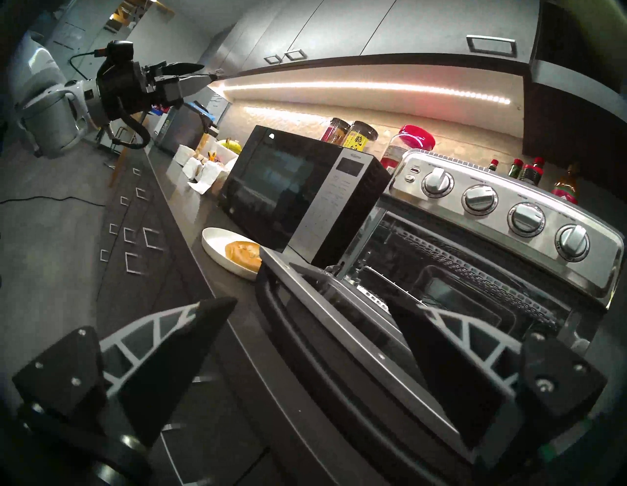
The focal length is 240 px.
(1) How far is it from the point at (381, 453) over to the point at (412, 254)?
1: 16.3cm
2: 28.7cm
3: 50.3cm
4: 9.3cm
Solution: 2: 28.7cm
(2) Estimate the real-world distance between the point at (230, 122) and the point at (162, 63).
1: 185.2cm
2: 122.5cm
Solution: 1: 185.2cm
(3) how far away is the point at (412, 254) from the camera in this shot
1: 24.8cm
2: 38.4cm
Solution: 2: 38.4cm
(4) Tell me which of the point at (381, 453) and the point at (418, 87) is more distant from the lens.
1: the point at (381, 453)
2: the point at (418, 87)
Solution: 2: the point at (418, 87)
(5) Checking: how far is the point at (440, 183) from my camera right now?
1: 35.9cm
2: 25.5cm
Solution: 1: 35.9cm
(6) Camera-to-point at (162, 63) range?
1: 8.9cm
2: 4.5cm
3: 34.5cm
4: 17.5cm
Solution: 3: 34.5cm
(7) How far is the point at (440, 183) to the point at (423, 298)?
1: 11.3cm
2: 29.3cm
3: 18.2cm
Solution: 3: 18.2cm
